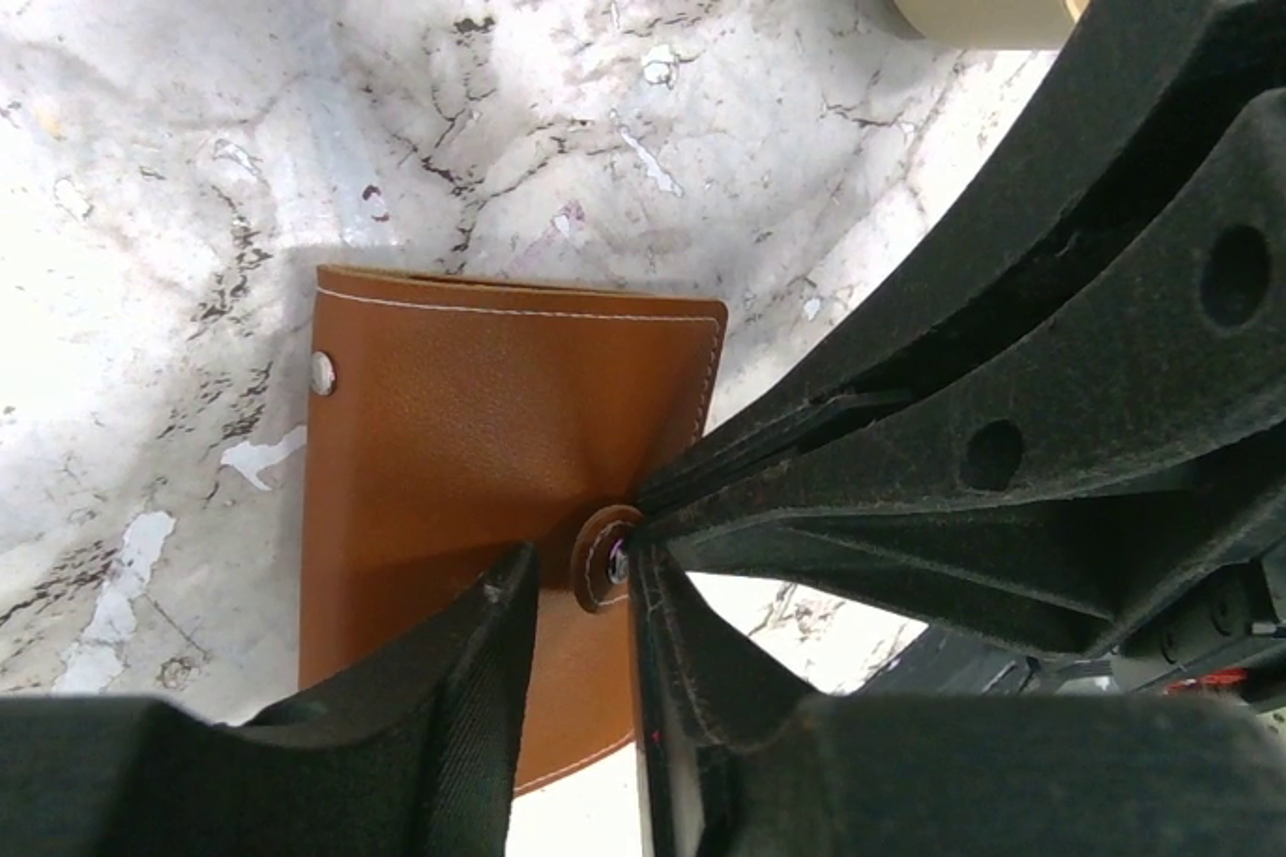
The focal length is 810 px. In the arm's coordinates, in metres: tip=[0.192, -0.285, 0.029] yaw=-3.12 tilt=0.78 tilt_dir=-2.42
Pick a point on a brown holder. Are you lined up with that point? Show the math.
Brown holder: pixel (521, 393)
Where the gripper would land if lowered vertically: (580, 560)
Offset right in the image ≈ -0.008 m
Offset up in the image ≈ 0.033 m
Image right, in the arm's axes = (cos(yaw), sin(yaw)) = (cos(-3.12), sin(-3.12)) = (-1.000, -0.022)
Image up, in the arm's axes = (-sin(yaw), cos(yaw)) = (0.022, -1.000)
Move = offset right × image right + offset up × image up = -0.008 × (-1.000, -0.022) + 0.033 × (0.022, -1.000) = (0.009, -0.033) m
Goal = tip + move = (0.192, -0.285) + (0.009, -0.033) = (0.201, -0.318) m
Length of the move = √(0.009² + (-0.033)²) = 0.034 m
Lined up (within 0.02 m)? 0.034 ≥ 0.02, so no
